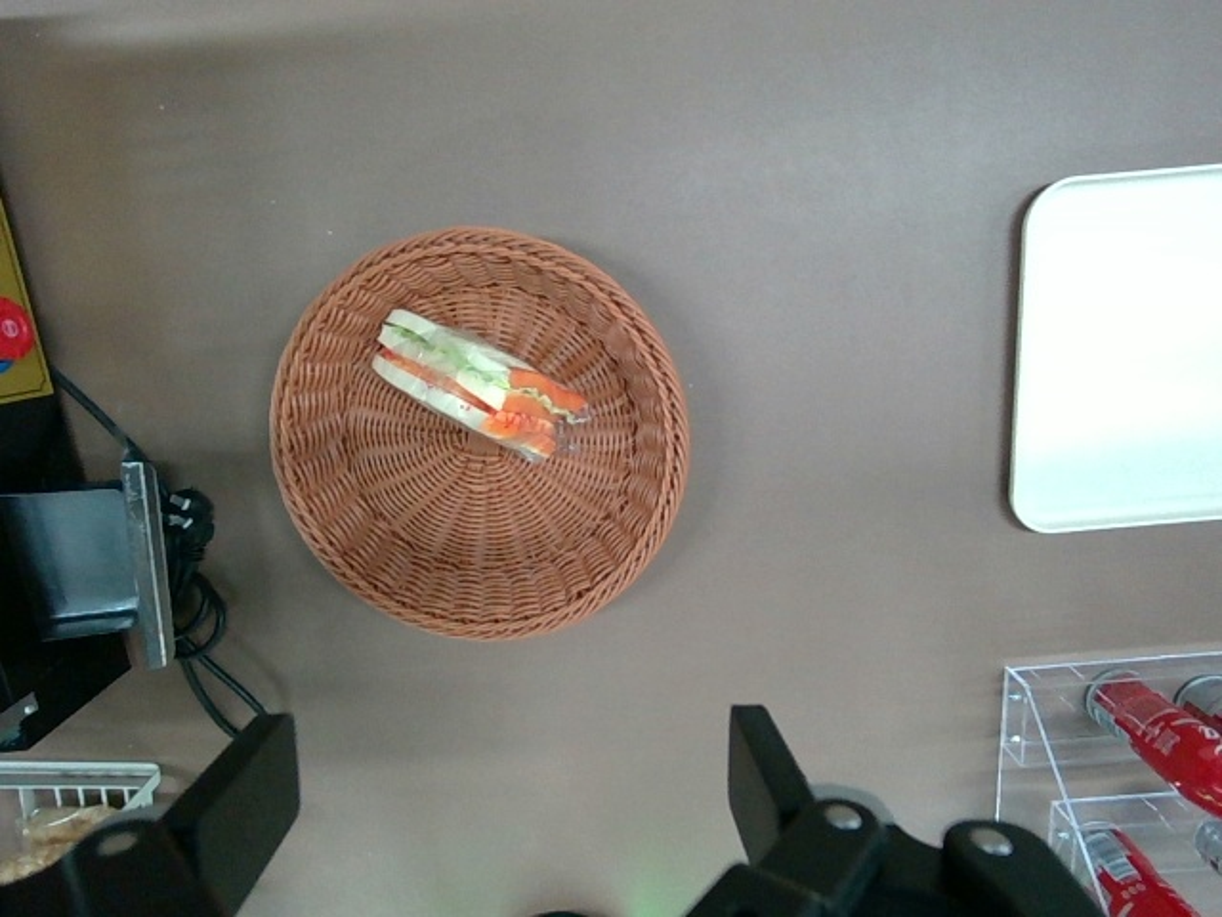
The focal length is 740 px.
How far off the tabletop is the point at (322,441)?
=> 1.1 in
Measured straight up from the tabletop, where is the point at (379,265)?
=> 2.2 in
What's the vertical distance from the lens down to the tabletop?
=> 22.1 in
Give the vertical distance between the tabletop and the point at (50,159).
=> 0.0 in
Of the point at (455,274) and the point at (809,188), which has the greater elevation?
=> The point at (455,274)
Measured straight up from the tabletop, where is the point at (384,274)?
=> 1.9 in
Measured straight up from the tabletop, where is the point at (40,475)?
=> 1.4 in
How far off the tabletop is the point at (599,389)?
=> 0.6 in
